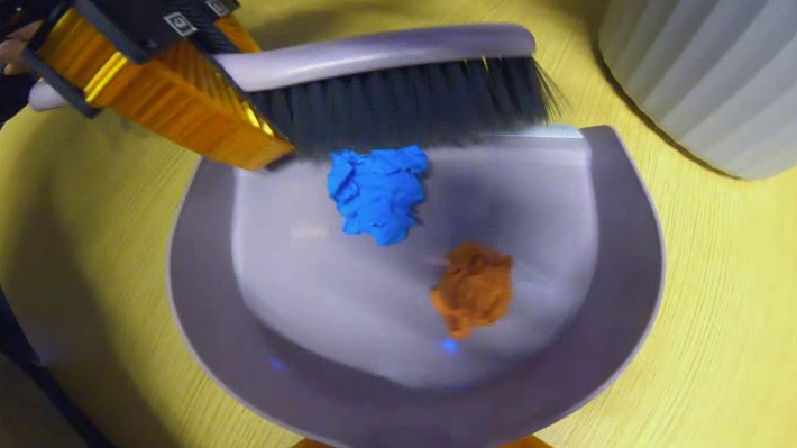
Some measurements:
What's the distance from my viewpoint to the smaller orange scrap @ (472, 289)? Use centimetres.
15 centimetres.
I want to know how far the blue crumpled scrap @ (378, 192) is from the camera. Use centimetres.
16 centimetres.
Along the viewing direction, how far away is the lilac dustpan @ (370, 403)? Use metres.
0.13 metres.
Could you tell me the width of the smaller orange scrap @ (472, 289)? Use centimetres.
3 centimetres.
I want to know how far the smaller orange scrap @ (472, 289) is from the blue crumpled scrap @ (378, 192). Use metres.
0.07 metres.
